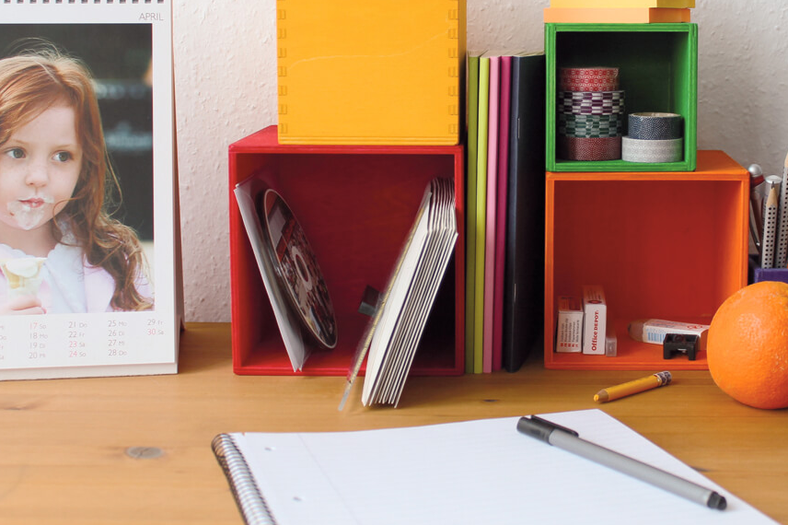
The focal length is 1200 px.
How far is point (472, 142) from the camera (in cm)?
77.0
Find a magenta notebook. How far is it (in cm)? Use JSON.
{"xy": [503, 207], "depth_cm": 77.5}
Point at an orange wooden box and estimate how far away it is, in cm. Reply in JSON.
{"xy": [645, 251], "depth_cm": 87.7}
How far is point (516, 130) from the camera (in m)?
0.767
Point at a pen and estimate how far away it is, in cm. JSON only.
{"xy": [619, 462], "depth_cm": 61.7}
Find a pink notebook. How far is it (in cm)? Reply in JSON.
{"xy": [490, 222], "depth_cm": 77.2}
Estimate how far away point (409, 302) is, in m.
0.715
